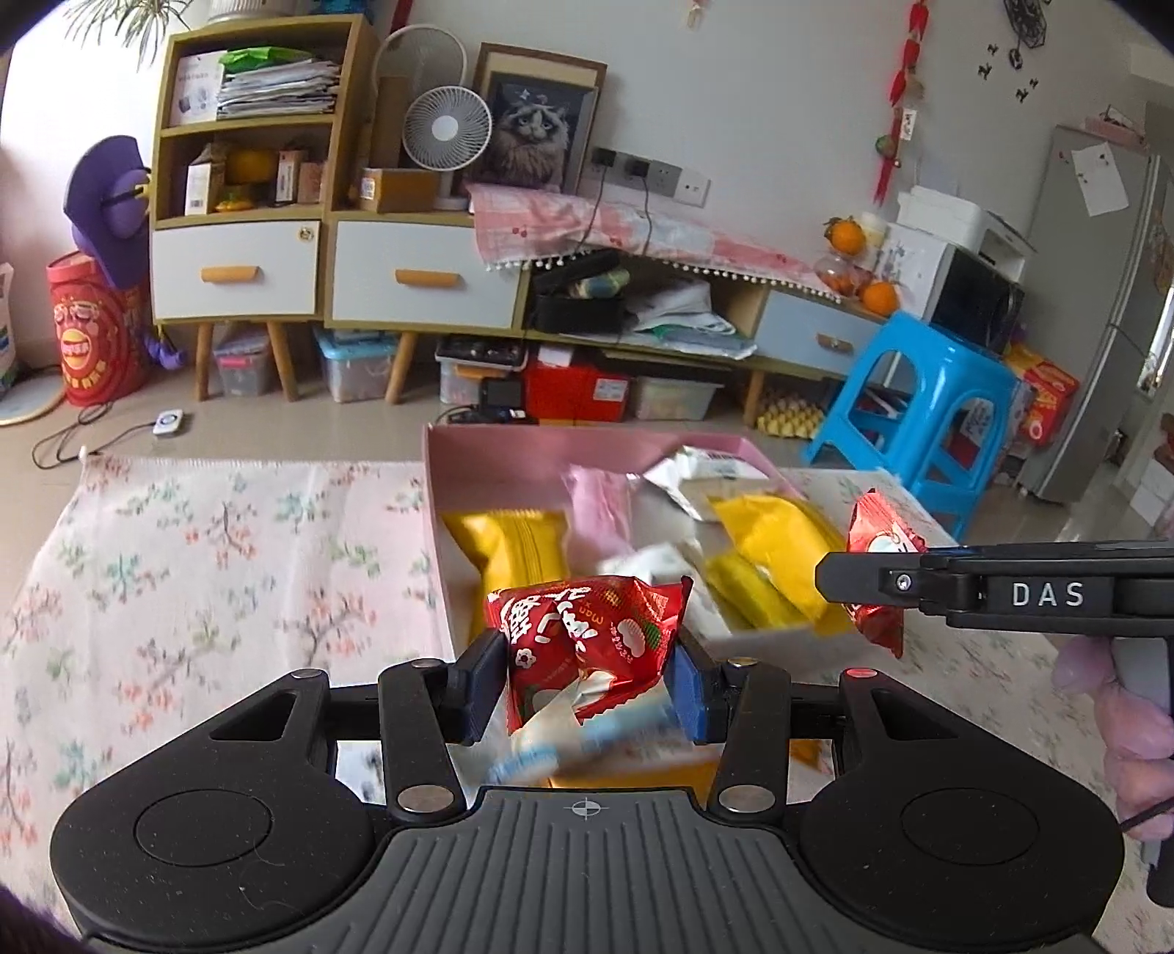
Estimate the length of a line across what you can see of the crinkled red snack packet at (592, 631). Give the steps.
Real size ≈ 3.4 cm
Edges: (585, 579), (603, 711)
Size in the image = √((603 - 585)² + (711 - 579)²) = 133 px
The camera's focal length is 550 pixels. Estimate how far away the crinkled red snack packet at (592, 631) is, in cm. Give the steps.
Depth = focal length × real size / size in the image = 550 × 3.4 / 133 = 14.1 cm
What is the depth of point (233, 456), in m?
0.860
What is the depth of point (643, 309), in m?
1.131
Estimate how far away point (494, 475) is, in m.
0.378
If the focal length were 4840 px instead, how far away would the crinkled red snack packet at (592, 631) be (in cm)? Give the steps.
Depth = focal length × real size / size in the image = 4840 × 3.4 / 133 = 123.7 cm
